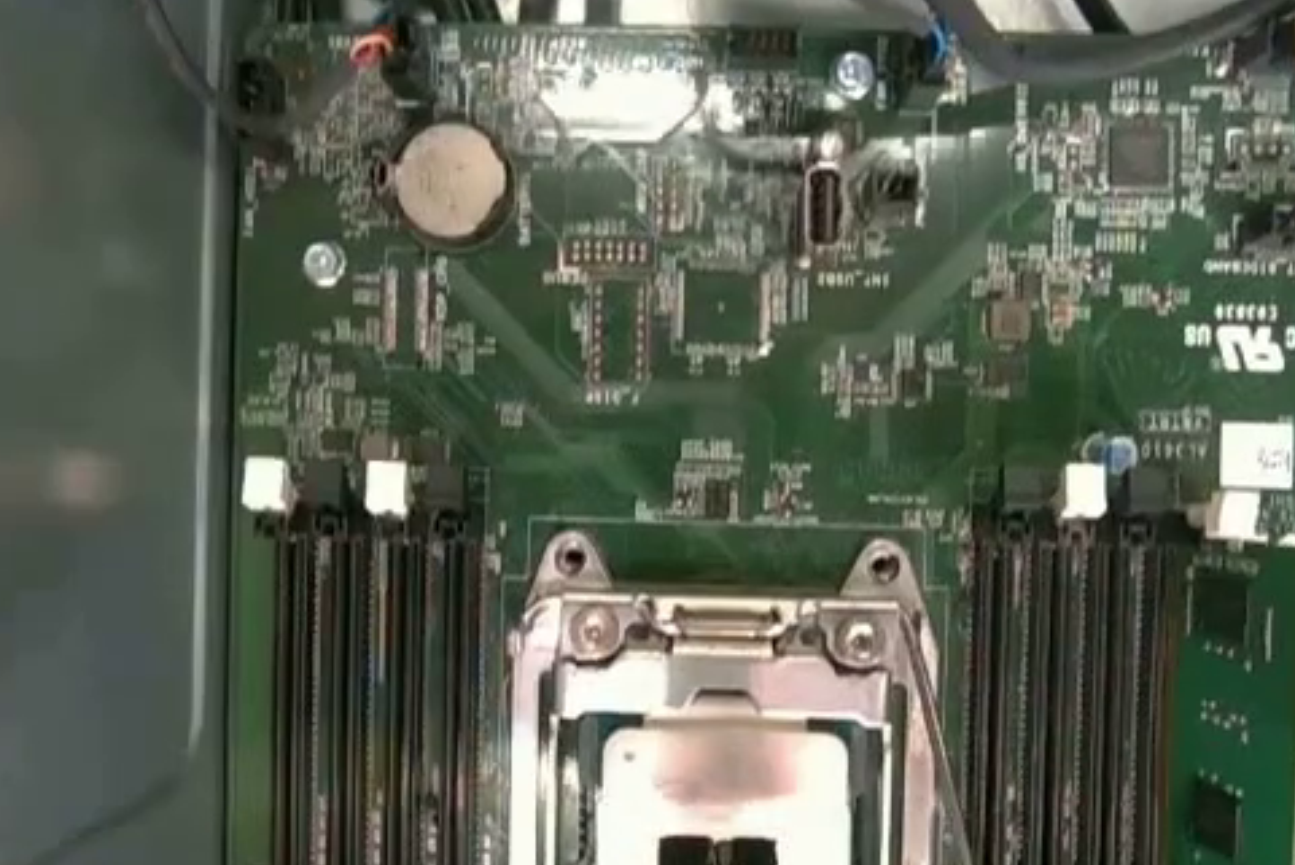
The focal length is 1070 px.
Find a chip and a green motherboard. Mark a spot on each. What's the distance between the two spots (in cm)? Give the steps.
Chip: pixel (1137, 157), depth ~ 18.9 cm
Green motherboard: pixel (736, 305), depth ~ 19.2 cm
Offset in the image plane ~ 7.6 cm
Depth offset = 19.2 - 18.9 = 0.3 cm
Distance = sqrt(offset in the image plane**2 + depth offset**2) = sqrt(7.6**2 + 0.3**2) = 7.6 cm
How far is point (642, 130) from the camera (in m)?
0.192
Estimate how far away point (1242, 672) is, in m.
0.167
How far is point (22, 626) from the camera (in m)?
0.138
